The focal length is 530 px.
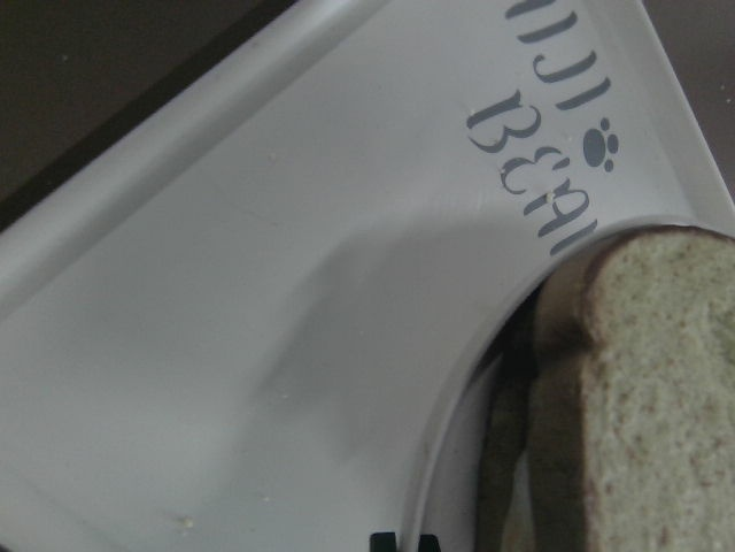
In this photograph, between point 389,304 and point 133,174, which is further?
point 389,304

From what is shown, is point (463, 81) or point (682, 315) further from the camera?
point (463, 81)

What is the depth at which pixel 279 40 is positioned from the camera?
0.153 metres

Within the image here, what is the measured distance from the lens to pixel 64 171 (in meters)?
0.136

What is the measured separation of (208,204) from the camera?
0.150m

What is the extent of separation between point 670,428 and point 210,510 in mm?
130

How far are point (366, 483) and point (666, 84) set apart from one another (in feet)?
0.638

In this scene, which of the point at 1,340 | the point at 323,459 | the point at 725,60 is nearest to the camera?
the point at 1,340

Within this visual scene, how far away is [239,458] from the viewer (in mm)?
162

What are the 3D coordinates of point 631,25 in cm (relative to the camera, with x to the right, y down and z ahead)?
(10.2, -9.8, 20.6)

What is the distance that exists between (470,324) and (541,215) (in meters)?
0.050

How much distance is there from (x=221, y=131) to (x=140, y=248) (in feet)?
0.129

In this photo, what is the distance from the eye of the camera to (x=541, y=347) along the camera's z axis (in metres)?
0.143

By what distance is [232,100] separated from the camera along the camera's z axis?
0.149 metres

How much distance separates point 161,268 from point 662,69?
0.204m

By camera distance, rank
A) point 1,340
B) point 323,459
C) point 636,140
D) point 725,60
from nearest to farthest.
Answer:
point 1,340 < point 323,459 < point 636,140 < point 725,60

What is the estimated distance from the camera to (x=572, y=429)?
12.7 centimetres

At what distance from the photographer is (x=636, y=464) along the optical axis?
12.8 cm

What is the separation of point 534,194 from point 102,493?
170 mm

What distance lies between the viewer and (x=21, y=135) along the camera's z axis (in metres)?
0.131

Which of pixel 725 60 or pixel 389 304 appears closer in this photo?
pixel 389 304

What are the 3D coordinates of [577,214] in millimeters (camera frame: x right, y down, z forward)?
(81, -25, 207)

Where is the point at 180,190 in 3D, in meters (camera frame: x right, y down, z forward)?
(-0.052, -0.024, 0.147)
